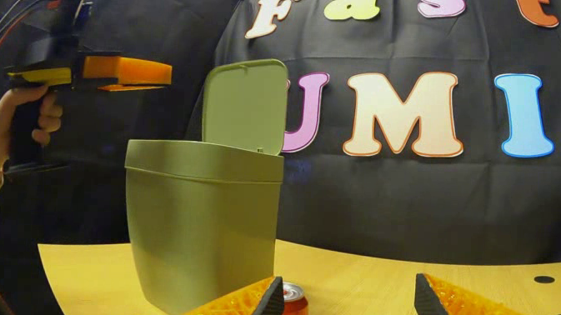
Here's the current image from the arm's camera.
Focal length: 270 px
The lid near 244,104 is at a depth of 50.5 cm.
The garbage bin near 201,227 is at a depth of 30.4 cm.
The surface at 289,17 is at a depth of 109.0 cm.
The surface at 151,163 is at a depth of 33.2 cm.
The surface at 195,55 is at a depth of 117.1 cm.
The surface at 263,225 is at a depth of 39.8 cm.
